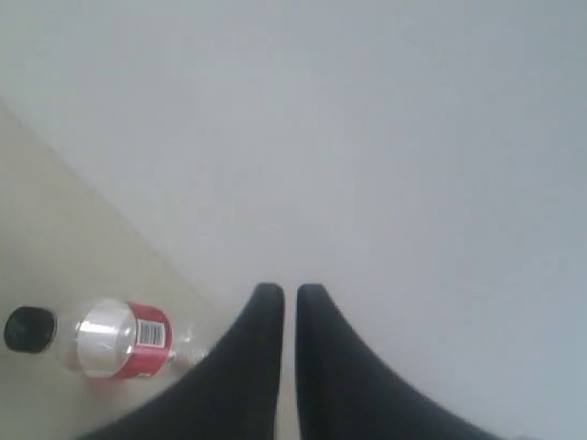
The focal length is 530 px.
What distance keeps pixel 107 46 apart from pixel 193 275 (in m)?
0.302

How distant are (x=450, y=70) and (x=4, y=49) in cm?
50.0

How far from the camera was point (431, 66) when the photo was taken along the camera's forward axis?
1.924ft

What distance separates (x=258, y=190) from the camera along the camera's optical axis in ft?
2.177

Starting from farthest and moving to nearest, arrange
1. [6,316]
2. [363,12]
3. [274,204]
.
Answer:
1. [274,204]
2. [363,12]
3. [6,316]

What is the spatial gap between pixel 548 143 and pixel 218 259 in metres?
0.430

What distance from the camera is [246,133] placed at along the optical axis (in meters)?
0.632

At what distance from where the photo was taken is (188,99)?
2.018ft

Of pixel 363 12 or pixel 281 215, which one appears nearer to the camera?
pixel 363 12

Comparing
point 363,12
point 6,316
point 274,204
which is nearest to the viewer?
point 6,316

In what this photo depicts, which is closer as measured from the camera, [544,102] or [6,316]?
[6,316]

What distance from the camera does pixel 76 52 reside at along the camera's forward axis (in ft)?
1.951

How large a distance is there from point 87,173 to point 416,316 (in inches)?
18.13

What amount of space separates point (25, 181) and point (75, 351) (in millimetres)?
241

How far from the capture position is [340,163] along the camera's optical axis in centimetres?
64.2

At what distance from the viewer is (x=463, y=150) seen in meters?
0.624

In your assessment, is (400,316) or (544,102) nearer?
(544,102)

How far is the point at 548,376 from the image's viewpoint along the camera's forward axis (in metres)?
0.729

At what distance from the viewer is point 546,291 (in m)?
0.683

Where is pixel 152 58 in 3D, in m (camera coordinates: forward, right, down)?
(0.596, -0.159, -0.183)

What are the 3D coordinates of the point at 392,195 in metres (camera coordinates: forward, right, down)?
(0.652, 0.122, -0.030)

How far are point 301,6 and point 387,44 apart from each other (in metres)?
0.104

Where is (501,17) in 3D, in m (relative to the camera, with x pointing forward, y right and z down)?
(0.559, 0.222, -0.216)
